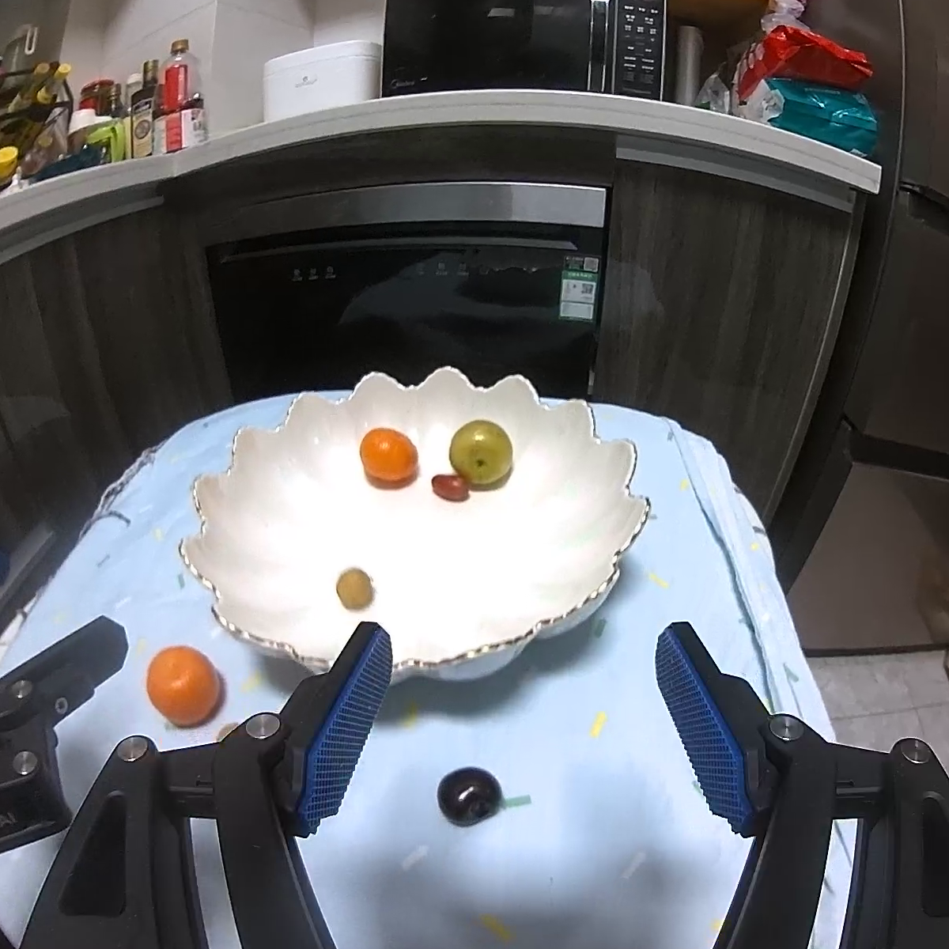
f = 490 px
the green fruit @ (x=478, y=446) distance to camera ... 34.9 cm
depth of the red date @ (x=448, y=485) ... 35.4 cm
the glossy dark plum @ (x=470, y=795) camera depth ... 17.9 cm
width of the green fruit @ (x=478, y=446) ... 4.7 cm
